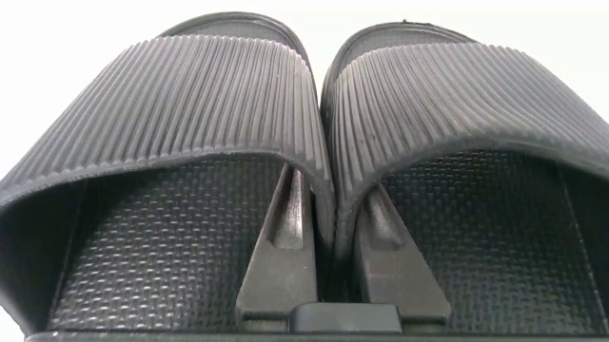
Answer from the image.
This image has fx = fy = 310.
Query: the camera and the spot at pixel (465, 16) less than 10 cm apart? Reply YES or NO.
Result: NO
